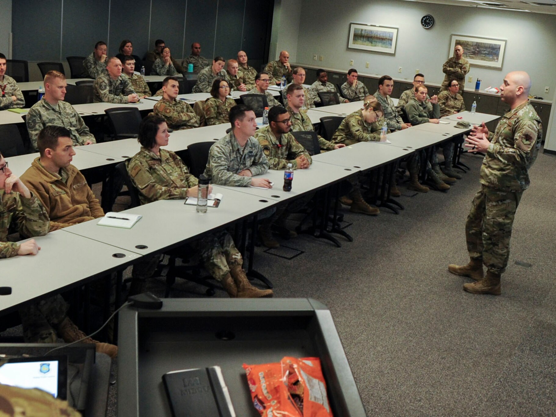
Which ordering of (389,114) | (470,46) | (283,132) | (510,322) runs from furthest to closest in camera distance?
(470,46) > (389,114) > (283,132) > (510,322)

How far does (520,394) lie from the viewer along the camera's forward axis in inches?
122

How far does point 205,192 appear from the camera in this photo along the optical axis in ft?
11.5

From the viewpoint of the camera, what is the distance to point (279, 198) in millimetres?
3908

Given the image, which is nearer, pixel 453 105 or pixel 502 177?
pixel 502 177

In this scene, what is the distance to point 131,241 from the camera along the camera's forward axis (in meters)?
2.94

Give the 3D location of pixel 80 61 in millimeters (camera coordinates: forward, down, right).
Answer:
(9229, -2286, -3065)

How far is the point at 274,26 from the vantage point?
1359 cm

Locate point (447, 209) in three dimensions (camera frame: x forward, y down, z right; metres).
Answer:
(6.44, 0.01, 1.85)

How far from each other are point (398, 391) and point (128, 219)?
168 cm

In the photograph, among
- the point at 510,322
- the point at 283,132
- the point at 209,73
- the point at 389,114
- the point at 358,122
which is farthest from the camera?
the point at 209,73

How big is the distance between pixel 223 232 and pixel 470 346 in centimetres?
166

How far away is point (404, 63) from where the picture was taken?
13074mm

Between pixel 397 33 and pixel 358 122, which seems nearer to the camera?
pixel 358 122

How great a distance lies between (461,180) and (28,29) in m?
6.75

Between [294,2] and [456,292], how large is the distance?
36.3ft

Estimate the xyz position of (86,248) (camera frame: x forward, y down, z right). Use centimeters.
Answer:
(279, 19, -90)

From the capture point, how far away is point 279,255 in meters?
4.72

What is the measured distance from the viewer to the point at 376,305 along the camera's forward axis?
397cm

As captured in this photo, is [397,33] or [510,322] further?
[397,33]

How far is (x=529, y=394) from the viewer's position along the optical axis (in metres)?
3.11

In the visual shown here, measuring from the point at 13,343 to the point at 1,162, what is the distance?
1808 mm

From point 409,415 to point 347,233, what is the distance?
2655 millimetres
